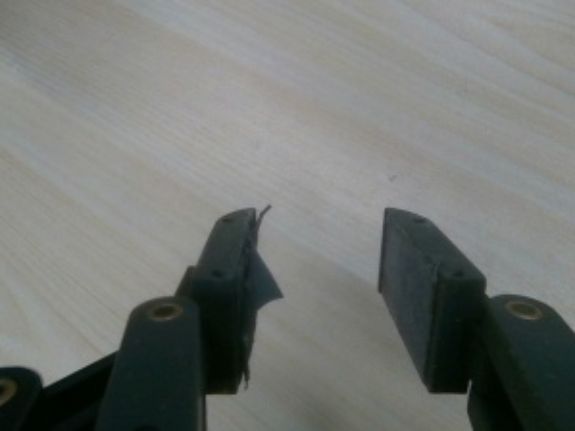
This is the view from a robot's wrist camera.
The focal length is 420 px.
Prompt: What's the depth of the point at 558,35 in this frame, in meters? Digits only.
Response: 0.16

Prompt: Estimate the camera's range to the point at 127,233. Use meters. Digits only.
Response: 0.16

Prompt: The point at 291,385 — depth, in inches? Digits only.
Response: 5

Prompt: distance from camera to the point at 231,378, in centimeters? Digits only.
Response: 8

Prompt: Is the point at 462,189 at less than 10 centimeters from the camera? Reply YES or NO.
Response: NO.

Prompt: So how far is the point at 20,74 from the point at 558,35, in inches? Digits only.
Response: 9

